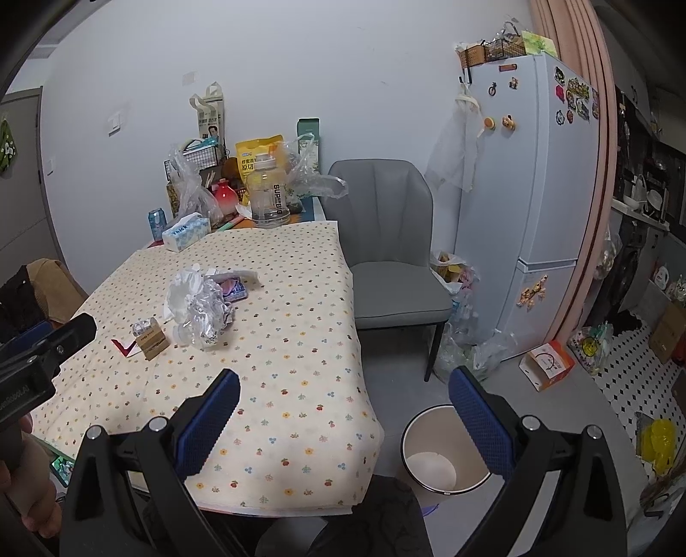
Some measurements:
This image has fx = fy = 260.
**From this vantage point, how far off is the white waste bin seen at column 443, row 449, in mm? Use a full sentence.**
Relative to the camera, the white waste bin seen at column 443, row 449 sits at a depth of 661mm.

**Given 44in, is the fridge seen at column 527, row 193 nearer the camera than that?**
yes

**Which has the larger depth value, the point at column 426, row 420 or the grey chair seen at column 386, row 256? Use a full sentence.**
Of the point at column 426, row 420 and the grey chair seen at column 386, row 256, the more remote from the camera is the grey chair seen at column 386, row 256.

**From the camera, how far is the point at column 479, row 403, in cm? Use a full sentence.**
The point at column 479, row 403 lies at roughly 8.1cm from the camera.

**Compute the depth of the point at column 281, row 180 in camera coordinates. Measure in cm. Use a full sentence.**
The camera sees the point at column 281, row 180 at a depth of 70.7cm.

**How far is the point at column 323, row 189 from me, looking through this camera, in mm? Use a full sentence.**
Seen from the camera, the point at column 323, row 189 lies at a depth of 795mm.

